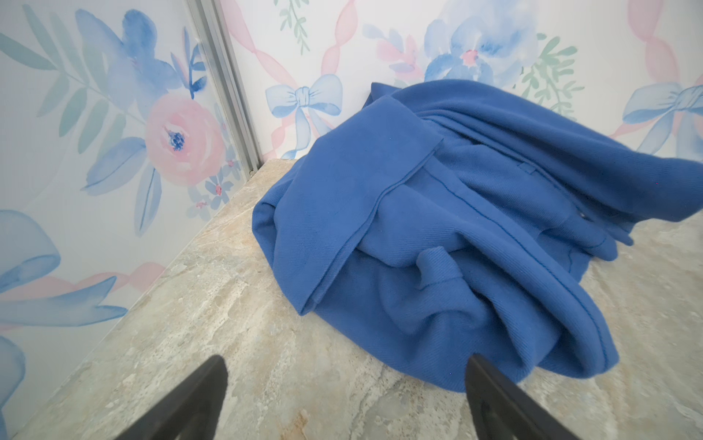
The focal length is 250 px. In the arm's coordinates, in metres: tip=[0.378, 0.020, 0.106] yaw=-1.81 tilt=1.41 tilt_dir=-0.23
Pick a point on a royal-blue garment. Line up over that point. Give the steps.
Royal-blue garment: at (438, 222)
Going straight down, the gripper lands: below the picture
Offset right in the picture: about 0.066 m
Offset up in the picture: about 0.096 m
Picture right, in the arm's axes = (cos(yaw), sin(yaw)) = (cos(-1.81), sin(-1.81)) = (-0.237, -0.972)
Picture up, in the arm's axes = (-sin(yaw), cos(yaw)) = (0.972, -0.237)
Move = offset right * picture right + offset up * picture up = 0.066 * (-0.237, -0.972) + 0.096 * (0.972, -0.237) = (0.078, -0.087) m
Goal = tip + move = (0.378, 0.020) + (0.078, -0.087) = (0.456, -0.067) m
Length of the move = sqrt(0.078^2 + (-0.087)^2) = 0.117 m
Lined up to begin with (within 0.02 m)? 0.117 >= 0.02, so no
